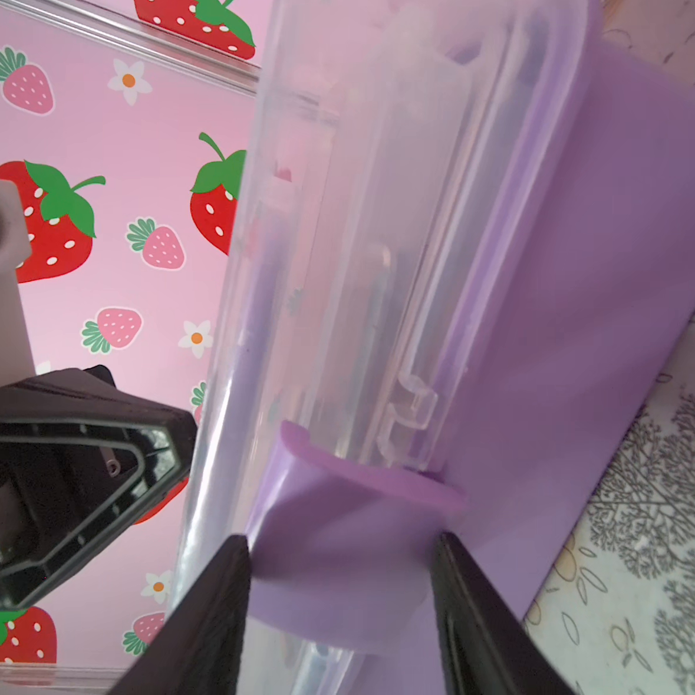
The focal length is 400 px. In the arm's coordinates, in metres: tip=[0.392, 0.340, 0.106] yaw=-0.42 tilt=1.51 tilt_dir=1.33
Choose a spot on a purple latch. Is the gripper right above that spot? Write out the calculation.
Purple latch: at (334, 576)
Going straight down, the gripper lands at: (337, 559)
Gap right in the picture ~ -0.006 m
Gap up in the picture ~ -0.001 m
Picture right, in the arm's axes = (cos(yaw), sin(yaw)) = (cos(-0.42), sin(-0.42)) = (0.913, -0.408)
Picture up, in the arm's axes = (-sin(yaw), cos(yaw)) = (0.408, 0.913)
Move = gap right * picture right + gap up * picture up = -0.006 * (0.913, -0.408) + (-0.001) * (0.408, 0.913) = (-0.006, 0.002) m
New position = tip + move = (0.392, 0.340) + (-0.006, 0.002) = (0.386, 0.342) m
Distance to move = sqrt((-0.006)**2 + 0.002**2) = 0.006 m
Lined up (within 0.02 m)? 0.006 < 0.02, so yes
